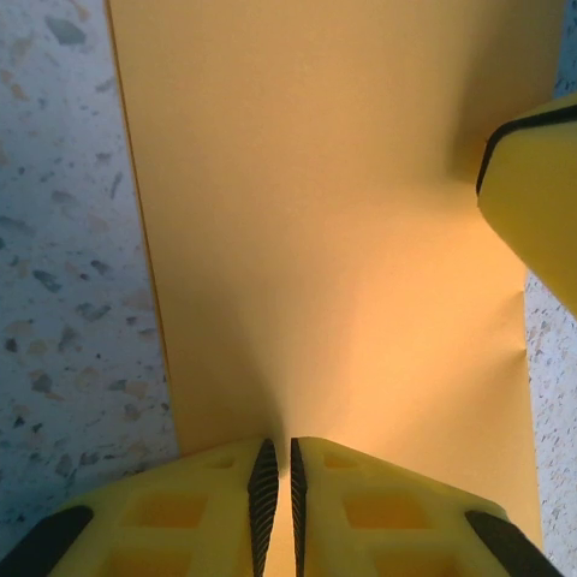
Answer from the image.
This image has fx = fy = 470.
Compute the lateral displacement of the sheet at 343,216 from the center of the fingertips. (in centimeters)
To line the gripper up with the sheet at 343,216, it needs to move 1.2 cm to the right.
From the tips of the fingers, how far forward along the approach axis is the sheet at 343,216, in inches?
Measured along the approach axis, the fingertips are short of the sheet at 343,216 by 0.6 in.
